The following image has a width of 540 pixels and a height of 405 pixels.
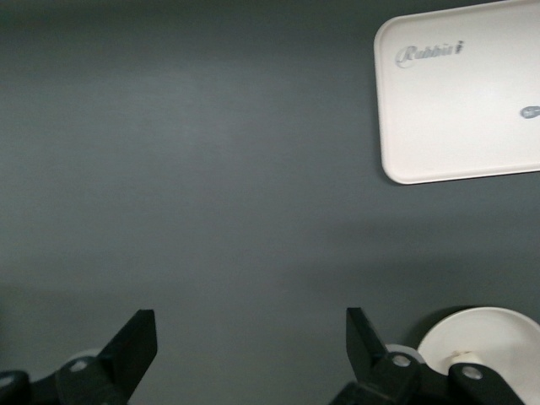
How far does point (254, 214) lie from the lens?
0.488 meters

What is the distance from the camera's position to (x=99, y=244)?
1.680 feet

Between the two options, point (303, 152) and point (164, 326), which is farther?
point (164, 326)

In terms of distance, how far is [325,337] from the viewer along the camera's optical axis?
0.507 meters

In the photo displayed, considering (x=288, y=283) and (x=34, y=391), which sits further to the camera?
(x=288, y=283)

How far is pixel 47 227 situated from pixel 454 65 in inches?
25.50

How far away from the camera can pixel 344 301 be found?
49.7 cm

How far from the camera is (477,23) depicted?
0.429m

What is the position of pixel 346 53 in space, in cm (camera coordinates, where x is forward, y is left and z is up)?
(44.7, -10.1, 21.0)

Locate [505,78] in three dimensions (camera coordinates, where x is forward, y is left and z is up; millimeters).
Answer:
(437, -314, 173)

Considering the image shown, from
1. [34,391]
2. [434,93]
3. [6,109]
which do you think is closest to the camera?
[34,391]

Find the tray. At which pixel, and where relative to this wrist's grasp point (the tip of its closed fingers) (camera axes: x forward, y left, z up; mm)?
[460,110], offset (282, -269, 195)

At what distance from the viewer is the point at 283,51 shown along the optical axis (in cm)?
45.2

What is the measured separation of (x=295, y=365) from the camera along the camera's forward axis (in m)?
0.517

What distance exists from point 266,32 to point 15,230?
49.5 cm

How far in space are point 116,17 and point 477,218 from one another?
0.591 metres

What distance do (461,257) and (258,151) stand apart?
33.4cm

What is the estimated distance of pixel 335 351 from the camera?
509mm
